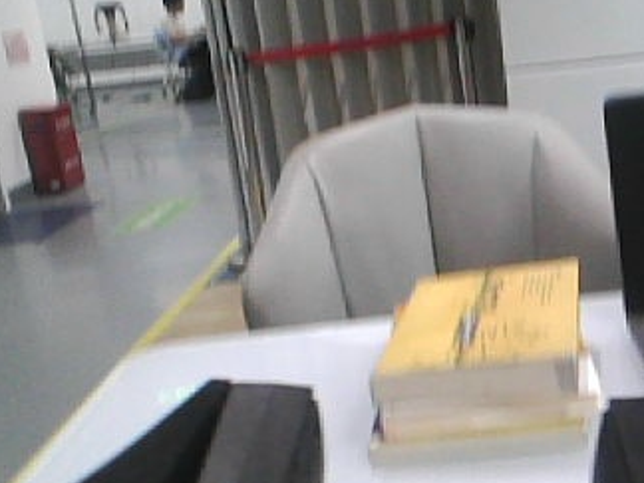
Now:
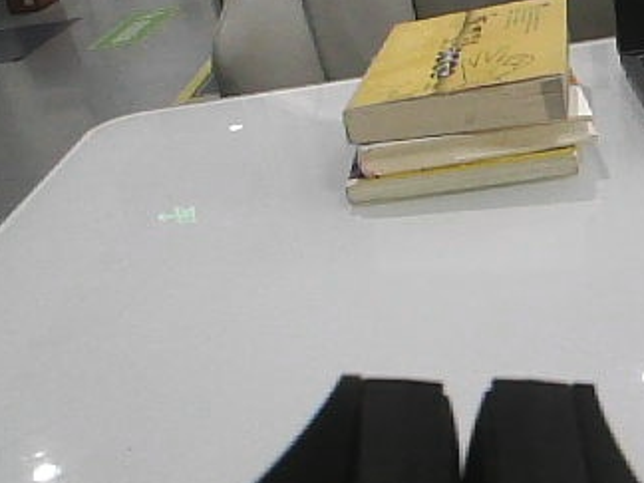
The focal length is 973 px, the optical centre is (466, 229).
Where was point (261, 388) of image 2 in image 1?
out of view
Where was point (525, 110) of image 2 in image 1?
[539, 385]
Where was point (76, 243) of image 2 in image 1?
out of view
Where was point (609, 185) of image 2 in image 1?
hidden
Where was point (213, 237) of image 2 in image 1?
out of view
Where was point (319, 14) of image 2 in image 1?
[344, 250]
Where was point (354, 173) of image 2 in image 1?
[376, 434]
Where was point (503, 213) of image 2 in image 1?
out of view
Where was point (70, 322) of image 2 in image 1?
out of view
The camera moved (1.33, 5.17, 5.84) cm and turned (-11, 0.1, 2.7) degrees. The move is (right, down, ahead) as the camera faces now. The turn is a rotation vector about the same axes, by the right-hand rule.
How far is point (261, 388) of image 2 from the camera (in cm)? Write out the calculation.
Same point in image 1: out of view, so can't triangulate
Depth by eye ≈ 46.4 cm
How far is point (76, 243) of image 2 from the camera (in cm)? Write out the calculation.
Same point in image 1: out of view, so can't triangulate
Depth by eye ≈ 66.1 cm
